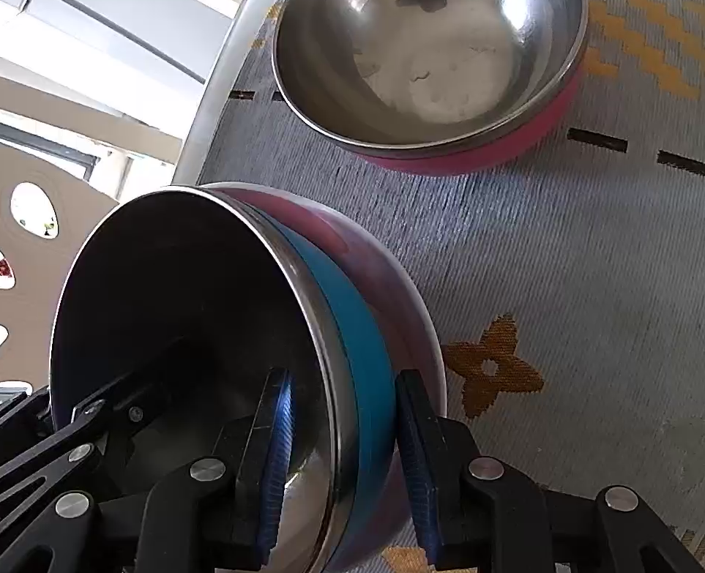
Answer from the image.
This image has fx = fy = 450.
distance from camera to the mat located at <662, 263> (cm)	14.4
distance from camera to the surface at <203, 336> (cm)	15.8
distance from camera to the surface at <608, 23> (cm)	15.8
distance from camera to the surface at <214, 141> (cm)	24.7
distance from camera to the surface at <560, 353> (cm)	15.9
distance from camera to the surface at <517, 288> (cm)	16.9
the mat located at <662, 263> ↔ the surface at <560, 353> distance (cm)	5.5
